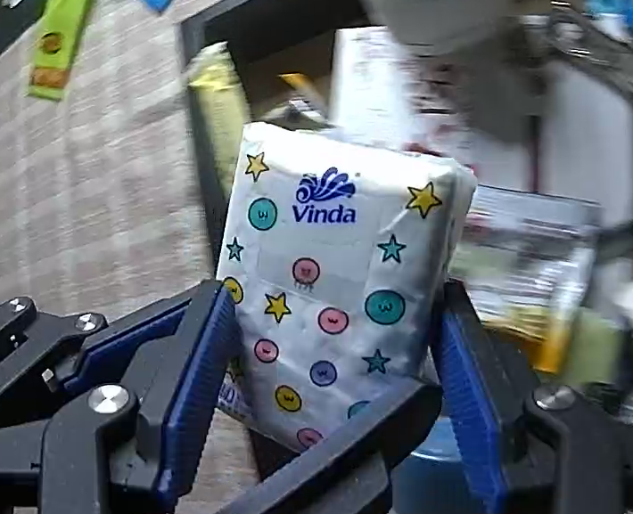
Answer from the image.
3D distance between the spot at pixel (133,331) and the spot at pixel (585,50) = 176 millimetres
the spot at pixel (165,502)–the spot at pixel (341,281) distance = 59 millimetres
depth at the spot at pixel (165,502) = 73 millimetres
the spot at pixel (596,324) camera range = 163 millimetres
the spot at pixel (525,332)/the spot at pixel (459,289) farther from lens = The spot at pixel (525,332)
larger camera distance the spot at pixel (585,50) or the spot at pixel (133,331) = The spot at pixel (585,50)
